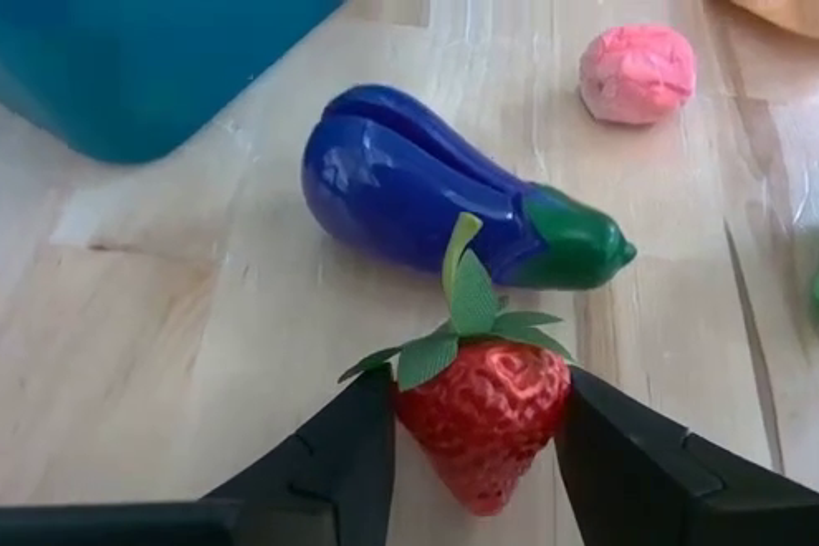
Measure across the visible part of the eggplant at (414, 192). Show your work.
True size ~ 6.5 cm
Edge pixels: (313, 131), (573, 288)
Size in the image = sqrt((573 - 313)**2 + (288 - 131)**2) = 304 px
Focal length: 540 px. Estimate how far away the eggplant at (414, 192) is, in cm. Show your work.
Depth = focal length * true size / size in the image = 540 * 6.5 / 304 = 11.5 cm
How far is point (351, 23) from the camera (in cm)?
17.2
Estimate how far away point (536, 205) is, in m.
0.113
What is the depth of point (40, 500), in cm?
10.6
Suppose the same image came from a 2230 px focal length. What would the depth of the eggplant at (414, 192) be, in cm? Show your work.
Depth = focal length * true size / size in the image = 2230 * 6.5 / 304 = 47.7 cm
